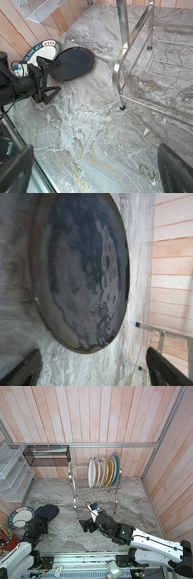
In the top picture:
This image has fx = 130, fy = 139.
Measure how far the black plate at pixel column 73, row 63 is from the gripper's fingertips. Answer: approx. 0.447 m
